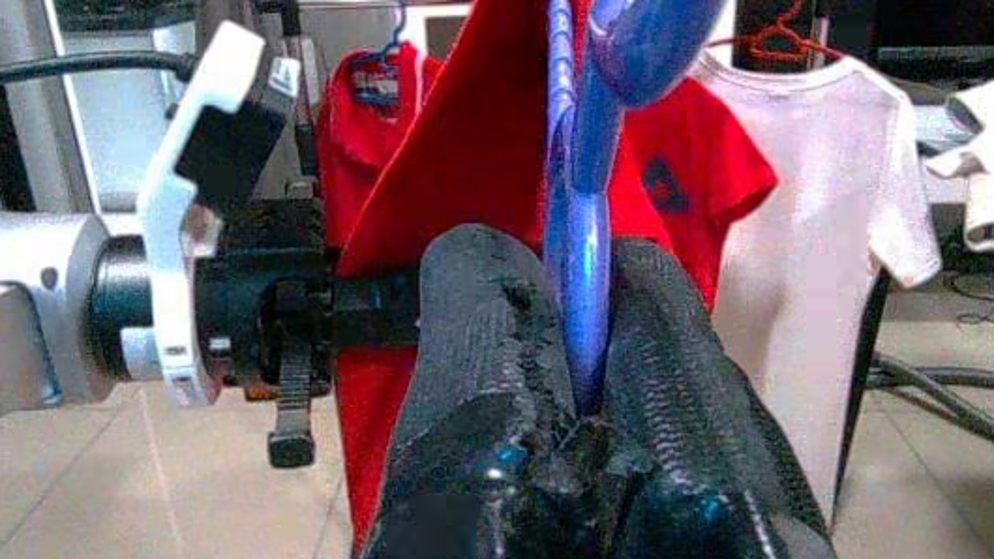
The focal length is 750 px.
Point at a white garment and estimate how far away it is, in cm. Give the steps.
Pixel: (846, 214)
Endpoints: (809, 71), (838, 454)
Size in pixels = sqrt((838 - 809)^2 + (454 - 71)^2) = 384 px
True size: about 54.3 cm
Depth = focal length * true size / size in pixels = 750 * 54.3 / 384 = 106.1 cm
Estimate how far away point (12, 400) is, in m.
0.238
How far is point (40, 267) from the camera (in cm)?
23.3
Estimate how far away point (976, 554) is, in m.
1.147
